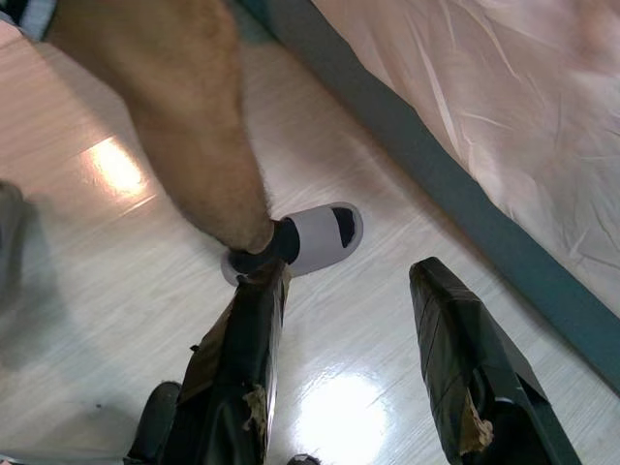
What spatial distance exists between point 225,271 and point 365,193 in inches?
11.63

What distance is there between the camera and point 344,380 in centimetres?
62.1

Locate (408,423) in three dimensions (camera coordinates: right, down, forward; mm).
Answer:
(148, 300, 597)

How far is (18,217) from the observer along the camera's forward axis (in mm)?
717

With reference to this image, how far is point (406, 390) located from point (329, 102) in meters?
0.581

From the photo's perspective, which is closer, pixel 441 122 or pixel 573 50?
pixel 573 50

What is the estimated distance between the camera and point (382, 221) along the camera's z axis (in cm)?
71.7

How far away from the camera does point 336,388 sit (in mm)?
617

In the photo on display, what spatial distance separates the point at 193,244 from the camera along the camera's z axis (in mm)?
703

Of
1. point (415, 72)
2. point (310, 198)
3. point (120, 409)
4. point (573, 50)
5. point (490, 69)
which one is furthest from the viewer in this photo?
point (310, 198)

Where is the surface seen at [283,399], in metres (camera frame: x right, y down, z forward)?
(-0.044, 0.269, 0.612)

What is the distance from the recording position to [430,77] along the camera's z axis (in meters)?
0.486

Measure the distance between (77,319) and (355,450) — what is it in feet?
1.633

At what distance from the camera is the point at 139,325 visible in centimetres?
65.0

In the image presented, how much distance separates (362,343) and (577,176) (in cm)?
39.1

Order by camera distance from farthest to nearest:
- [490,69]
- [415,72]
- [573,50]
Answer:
[415,72] → [490,69] → [573,50]

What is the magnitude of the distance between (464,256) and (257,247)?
1.193 feet

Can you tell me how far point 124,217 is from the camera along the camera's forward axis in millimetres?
727

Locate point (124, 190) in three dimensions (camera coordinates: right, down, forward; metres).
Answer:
(-0.359, -0.072, 0.750)

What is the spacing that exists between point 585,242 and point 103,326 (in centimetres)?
70.0

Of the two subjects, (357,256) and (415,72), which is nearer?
(415,72)

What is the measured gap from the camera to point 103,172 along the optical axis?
0.766 meters
